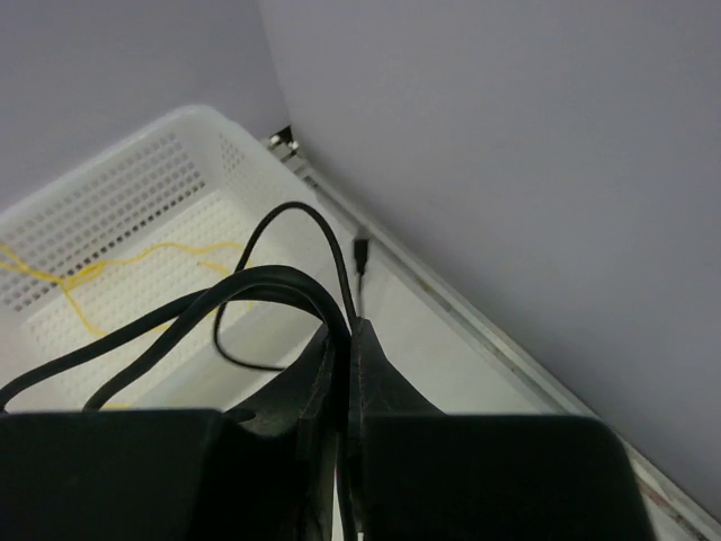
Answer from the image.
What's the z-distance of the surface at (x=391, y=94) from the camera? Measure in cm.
38.9 centimeters, roughly.

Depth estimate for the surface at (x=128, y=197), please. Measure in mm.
It's 492 millimeters away.

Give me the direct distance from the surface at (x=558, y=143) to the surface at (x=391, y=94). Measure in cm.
Around 16.1 centimeters, point to point.

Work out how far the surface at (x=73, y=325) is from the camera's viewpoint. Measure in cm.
Depth: 47.8 centimeters.

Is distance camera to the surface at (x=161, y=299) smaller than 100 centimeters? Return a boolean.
true

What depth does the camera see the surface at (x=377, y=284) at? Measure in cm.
I'd say 49.1 centimeters.

